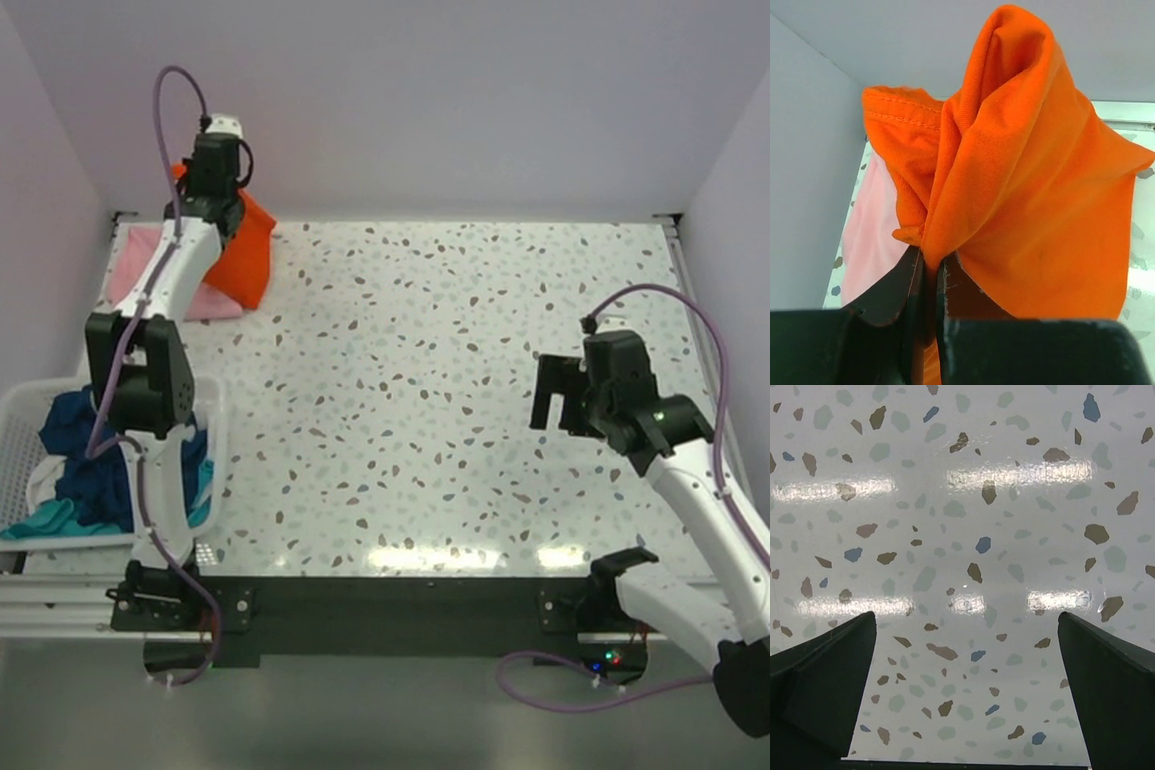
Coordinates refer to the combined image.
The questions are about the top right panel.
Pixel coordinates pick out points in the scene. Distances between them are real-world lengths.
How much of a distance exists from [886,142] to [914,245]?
0.045m

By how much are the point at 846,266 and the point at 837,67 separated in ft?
0.838

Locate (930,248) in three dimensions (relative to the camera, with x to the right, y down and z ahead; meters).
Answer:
(-0.011, 0.020, 0.109)

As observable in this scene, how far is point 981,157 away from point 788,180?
0.332m

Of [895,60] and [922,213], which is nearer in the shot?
[922,213]

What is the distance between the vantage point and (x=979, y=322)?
3.4cm

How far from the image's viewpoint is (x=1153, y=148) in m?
0.289

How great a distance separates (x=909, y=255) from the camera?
0.398 feet

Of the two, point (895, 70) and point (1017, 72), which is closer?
point (1017, 72)

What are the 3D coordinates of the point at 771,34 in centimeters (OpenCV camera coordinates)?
(-20.1, -16.5, 31.9)

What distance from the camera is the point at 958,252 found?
0.128 metres

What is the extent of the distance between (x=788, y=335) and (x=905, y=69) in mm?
373

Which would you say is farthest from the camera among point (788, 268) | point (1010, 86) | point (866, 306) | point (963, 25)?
point (788, 268)

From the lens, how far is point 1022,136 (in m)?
0.109

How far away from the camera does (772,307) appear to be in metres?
0.365

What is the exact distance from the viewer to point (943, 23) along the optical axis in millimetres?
265

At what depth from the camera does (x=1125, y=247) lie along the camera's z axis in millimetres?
260
